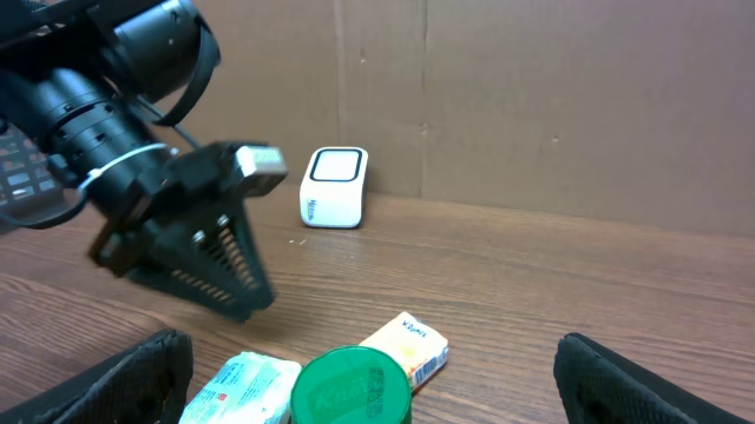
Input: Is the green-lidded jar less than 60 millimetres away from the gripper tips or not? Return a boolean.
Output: False
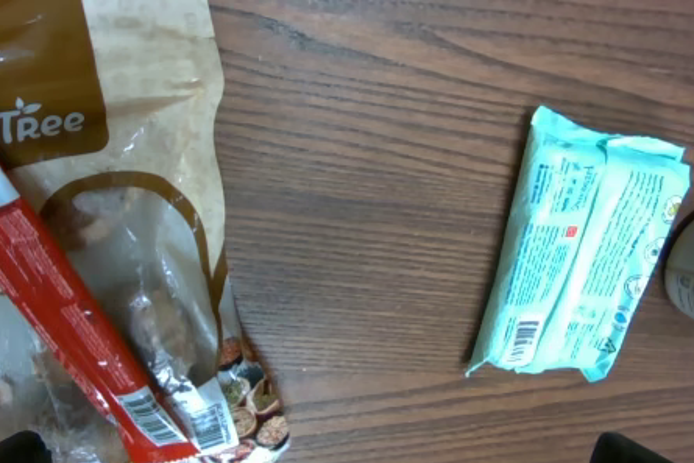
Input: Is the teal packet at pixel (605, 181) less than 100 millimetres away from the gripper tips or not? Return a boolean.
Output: False
